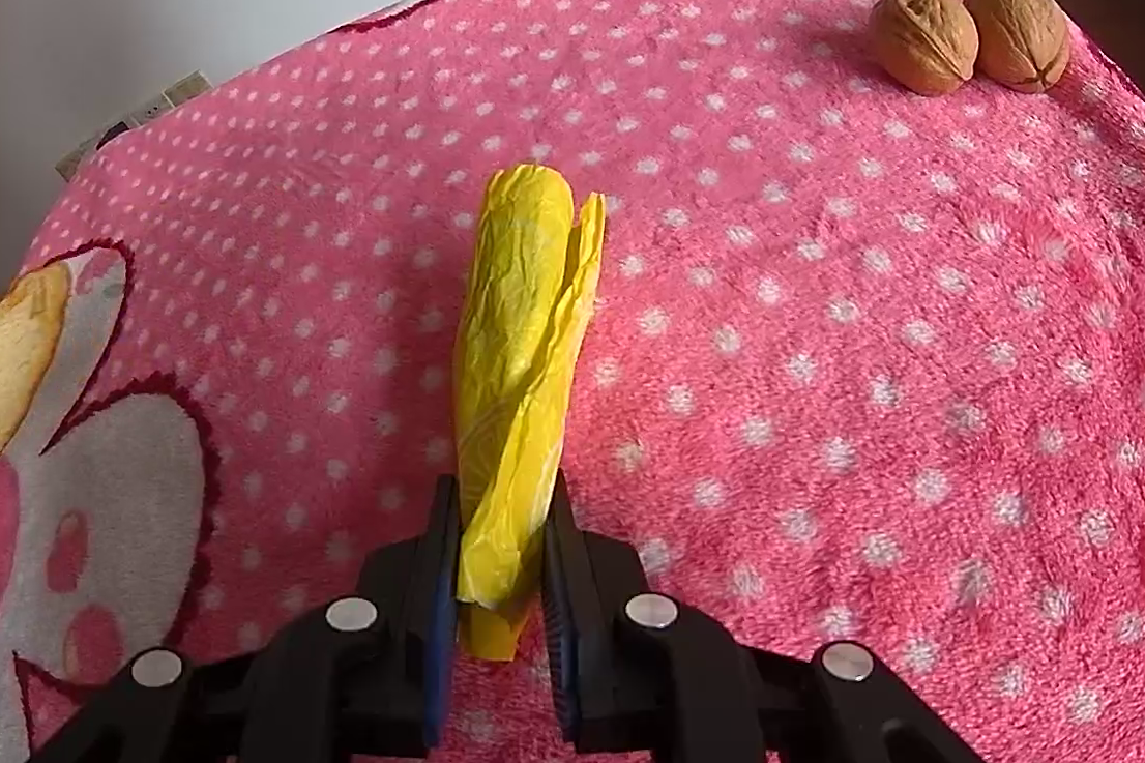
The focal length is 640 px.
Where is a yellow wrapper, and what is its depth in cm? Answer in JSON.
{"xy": [521, 357], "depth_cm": 11.4}
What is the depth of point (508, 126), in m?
0.203
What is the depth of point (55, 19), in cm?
80.2
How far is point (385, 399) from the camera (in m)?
0.159
